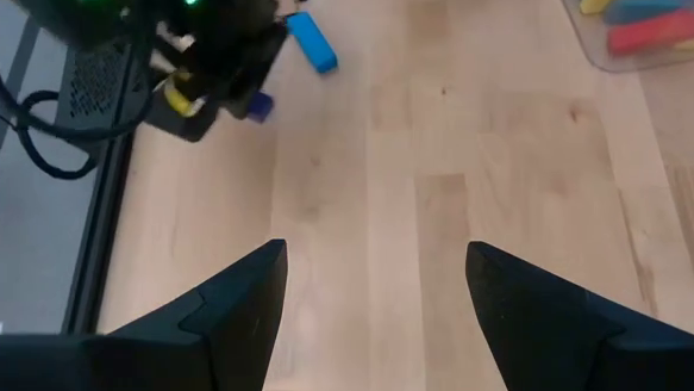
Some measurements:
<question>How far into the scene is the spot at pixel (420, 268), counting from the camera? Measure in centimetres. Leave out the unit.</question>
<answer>35.3</answer>
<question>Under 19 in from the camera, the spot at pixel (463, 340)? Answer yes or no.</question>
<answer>yes</answer>
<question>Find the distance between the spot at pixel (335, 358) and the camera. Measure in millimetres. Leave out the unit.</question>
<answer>333</answer>
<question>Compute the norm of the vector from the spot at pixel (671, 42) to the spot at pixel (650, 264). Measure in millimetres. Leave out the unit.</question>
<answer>234</answer>
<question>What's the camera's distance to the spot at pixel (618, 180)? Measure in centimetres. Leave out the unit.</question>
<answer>36.5</answer>
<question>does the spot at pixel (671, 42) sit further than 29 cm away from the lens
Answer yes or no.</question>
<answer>yes</answer>
